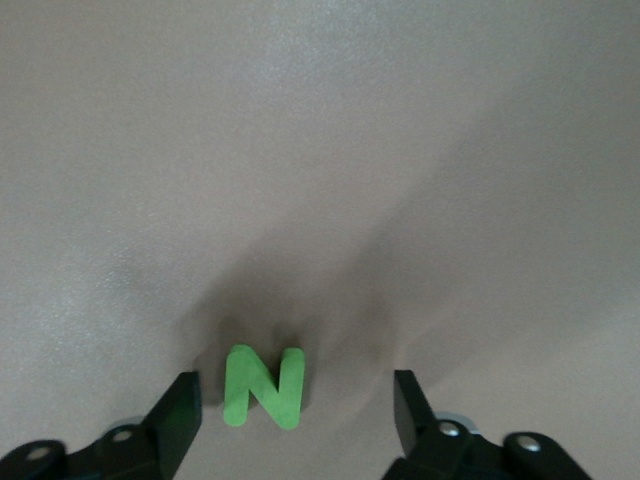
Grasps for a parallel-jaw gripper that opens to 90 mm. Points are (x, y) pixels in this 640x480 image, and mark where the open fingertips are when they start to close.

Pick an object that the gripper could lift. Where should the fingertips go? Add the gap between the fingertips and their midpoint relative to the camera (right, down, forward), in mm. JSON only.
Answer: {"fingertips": [[200, 373], [331, 386]], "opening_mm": 51, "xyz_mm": [-22, 54, 151]}

